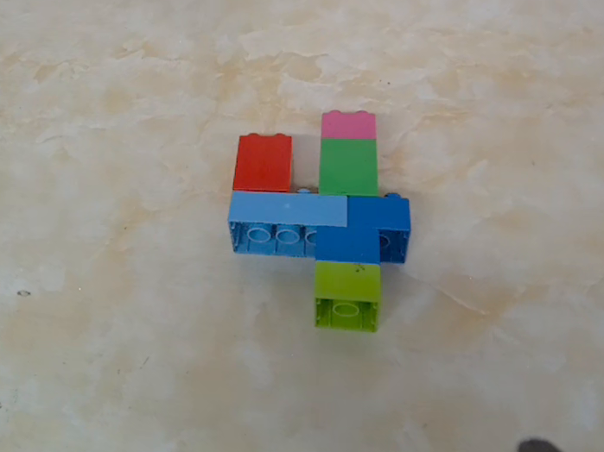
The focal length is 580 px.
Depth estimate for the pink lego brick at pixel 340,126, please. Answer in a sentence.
The pink lego brick at pixel 340,126 sits about 0.347 m away.
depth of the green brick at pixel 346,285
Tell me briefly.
0.283 m from the camera.
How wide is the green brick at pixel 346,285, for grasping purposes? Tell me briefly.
0.031 m wide.
